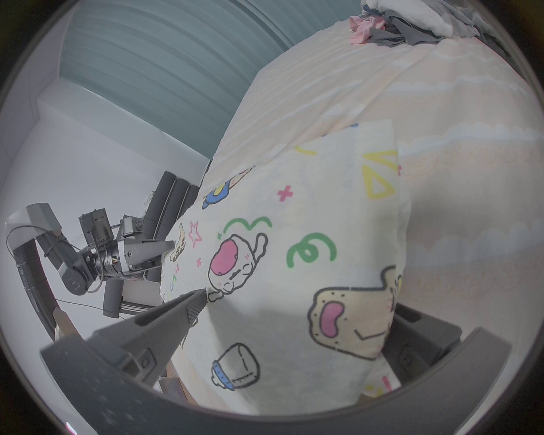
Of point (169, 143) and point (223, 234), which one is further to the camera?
point (169, 143)

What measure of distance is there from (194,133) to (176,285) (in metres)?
1.960

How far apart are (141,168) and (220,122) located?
102.8 cm

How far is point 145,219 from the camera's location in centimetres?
120.9

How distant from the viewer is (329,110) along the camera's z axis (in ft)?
0.470

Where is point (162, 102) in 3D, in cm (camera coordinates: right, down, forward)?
(-116.3, -122.5, 107.9)

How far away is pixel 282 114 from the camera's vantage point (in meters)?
0.226

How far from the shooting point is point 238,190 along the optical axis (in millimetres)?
92

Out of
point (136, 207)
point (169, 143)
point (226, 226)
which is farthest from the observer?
point (169, 143)

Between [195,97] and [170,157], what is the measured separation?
0.764 m

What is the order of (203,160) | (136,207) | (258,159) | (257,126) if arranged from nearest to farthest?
(258,159), (257,126), (136,207), (203,160)

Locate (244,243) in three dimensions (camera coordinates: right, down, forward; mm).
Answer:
(-17, 16, 92)

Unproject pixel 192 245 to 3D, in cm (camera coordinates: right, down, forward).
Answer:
(-7.2, 2.5, 12.2)

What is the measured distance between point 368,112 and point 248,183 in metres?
0.138

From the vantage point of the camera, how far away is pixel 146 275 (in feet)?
3.698

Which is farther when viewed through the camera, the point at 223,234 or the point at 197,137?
the point at 197,137

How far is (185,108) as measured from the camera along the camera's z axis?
120.0cm

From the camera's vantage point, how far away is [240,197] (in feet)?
0.294

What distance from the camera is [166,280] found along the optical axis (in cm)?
15.9

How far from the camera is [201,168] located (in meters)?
1.840

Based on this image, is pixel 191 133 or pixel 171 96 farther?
pixel 191 133

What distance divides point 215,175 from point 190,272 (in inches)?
10.89

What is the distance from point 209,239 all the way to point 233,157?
248 millimetres
